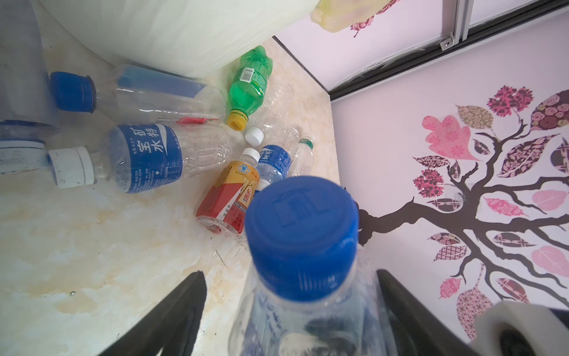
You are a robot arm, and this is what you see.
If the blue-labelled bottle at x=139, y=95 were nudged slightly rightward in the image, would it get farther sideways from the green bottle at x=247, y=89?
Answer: No.
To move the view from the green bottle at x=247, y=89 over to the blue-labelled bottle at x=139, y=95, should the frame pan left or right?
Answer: Left.
